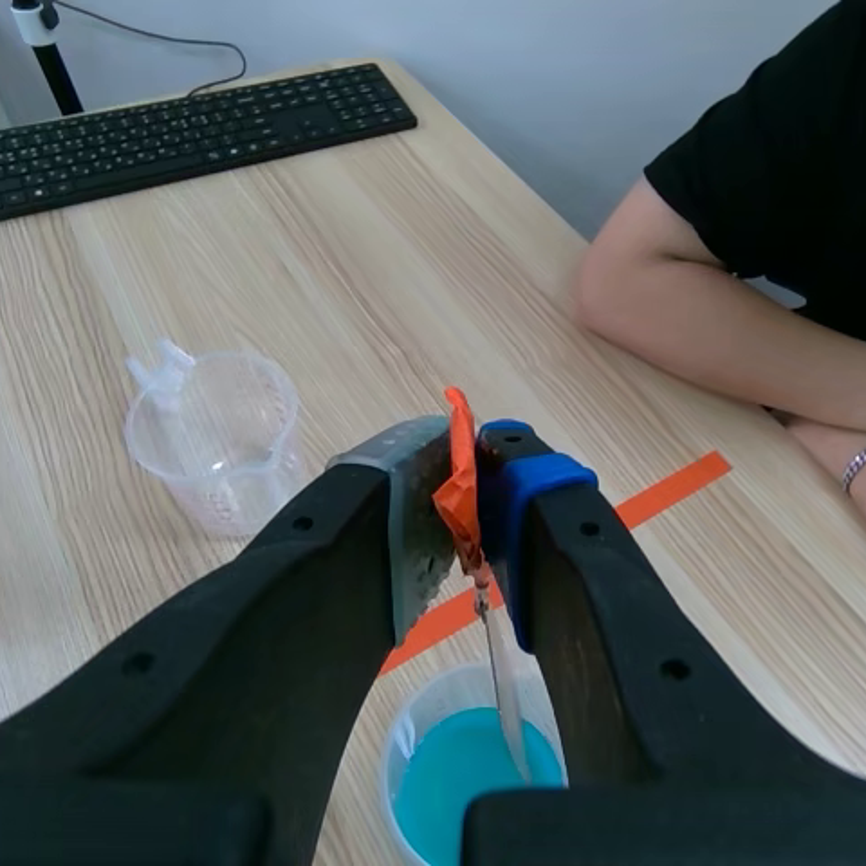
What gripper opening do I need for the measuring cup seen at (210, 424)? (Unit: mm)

91mm

